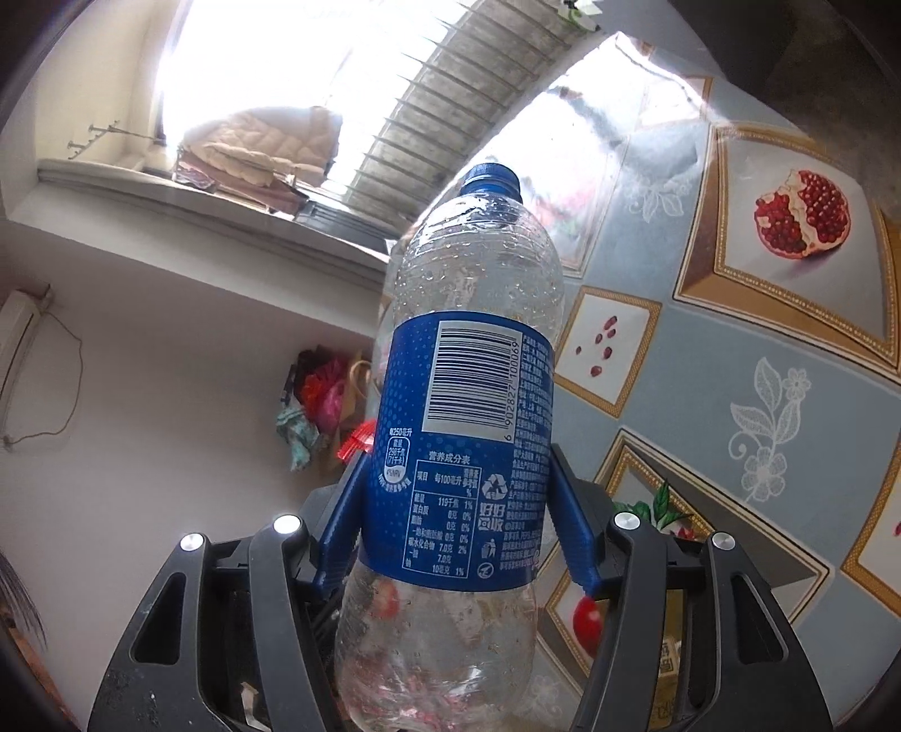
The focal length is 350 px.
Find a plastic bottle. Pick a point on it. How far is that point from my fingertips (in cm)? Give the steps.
Where the fingertips would meet: at (464, 466), depth ≈ 12.9 cm
Plastic bottle: at (436, 631), depth ≈ 7.6 cm
Ahead = object depth - fingertip depth = 7.6 - 12.9 = -5.3 cm
Right of the fingertips ≈ -0.8 cm
Down from the fingertips ≈ 3.6 cm
Straight-line distance = sqrt(ahead^2 + right^2 + down^2) = sqrt((-5.3)^2 + (-0.8)^2 + 3.6^2) = 6.5 cm
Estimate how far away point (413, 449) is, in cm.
8.9
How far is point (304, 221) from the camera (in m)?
1.483
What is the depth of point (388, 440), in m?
0.095
